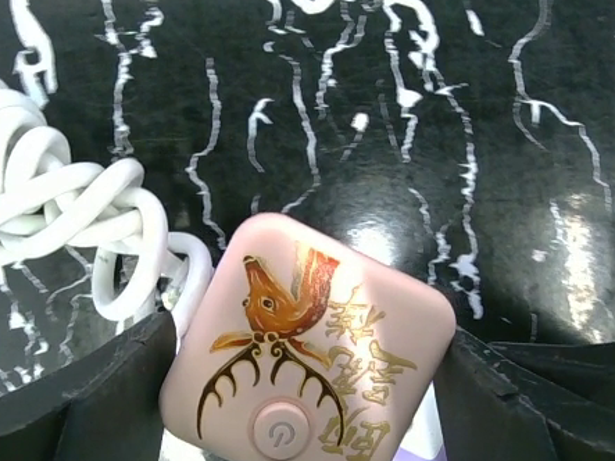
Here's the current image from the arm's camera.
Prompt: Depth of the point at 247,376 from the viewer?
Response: 12.0 cm

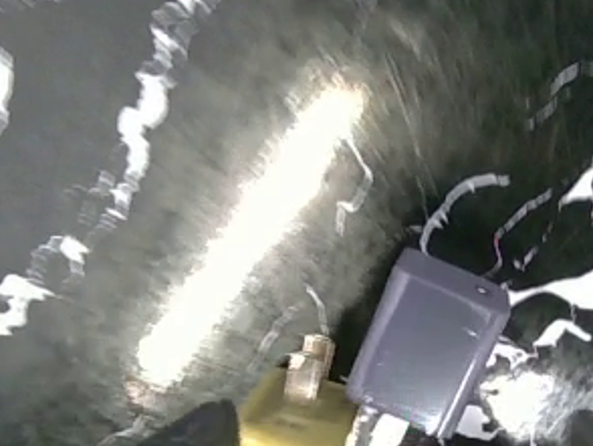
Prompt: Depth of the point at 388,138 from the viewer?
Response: 19.6 cm

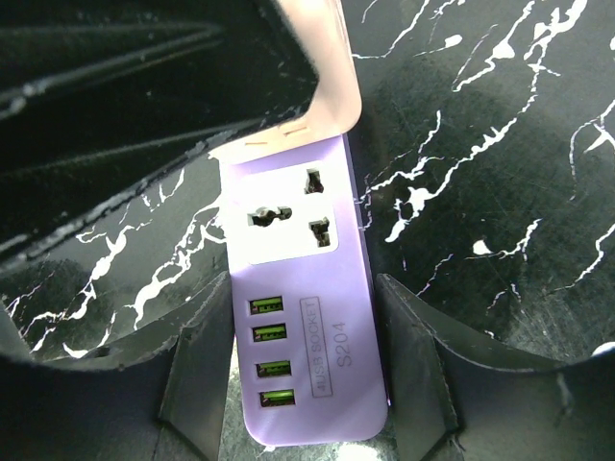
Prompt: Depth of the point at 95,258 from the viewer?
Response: 20.1 cm

